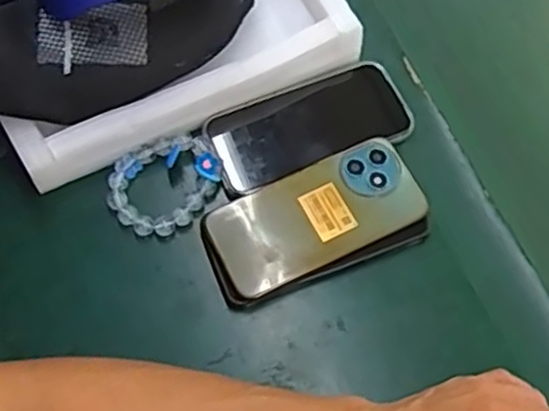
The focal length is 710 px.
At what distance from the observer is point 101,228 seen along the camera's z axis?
0.55 meters

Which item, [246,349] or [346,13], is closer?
[246,349]

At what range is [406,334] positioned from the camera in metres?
0.53

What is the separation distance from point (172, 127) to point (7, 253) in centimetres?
15.6

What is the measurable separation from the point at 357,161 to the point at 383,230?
5.8 cm

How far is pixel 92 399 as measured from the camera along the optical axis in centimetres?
41.8

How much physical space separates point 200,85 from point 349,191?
0.14 m

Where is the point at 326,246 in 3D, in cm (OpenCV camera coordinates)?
(3.9, 3.0, 52.4)

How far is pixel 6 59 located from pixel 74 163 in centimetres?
9.0

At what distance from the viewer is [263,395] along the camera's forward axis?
45.8 cm

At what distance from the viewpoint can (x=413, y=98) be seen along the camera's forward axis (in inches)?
23.62

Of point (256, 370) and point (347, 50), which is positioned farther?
point (347, 50)

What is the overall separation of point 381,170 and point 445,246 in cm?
8.0

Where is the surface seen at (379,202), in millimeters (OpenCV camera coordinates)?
(80, -2, 539)

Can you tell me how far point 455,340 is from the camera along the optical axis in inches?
20.73

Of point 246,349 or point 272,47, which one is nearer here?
point 246,349

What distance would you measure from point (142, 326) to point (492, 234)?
27.8 centimetres

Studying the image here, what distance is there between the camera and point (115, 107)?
0.53 metres

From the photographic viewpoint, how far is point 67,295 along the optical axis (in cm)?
52.5

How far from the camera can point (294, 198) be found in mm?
536

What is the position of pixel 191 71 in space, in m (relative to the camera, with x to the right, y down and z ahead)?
(-0.064, -0.104, 0.551)
